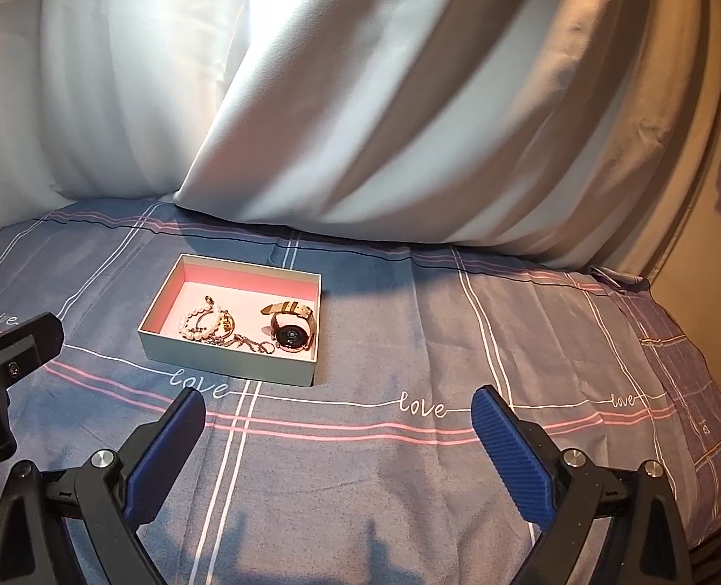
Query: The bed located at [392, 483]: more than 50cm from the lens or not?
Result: no
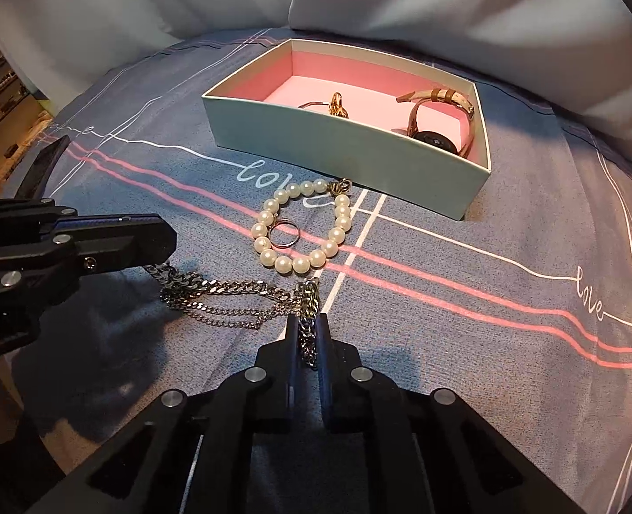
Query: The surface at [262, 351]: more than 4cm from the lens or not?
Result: yes
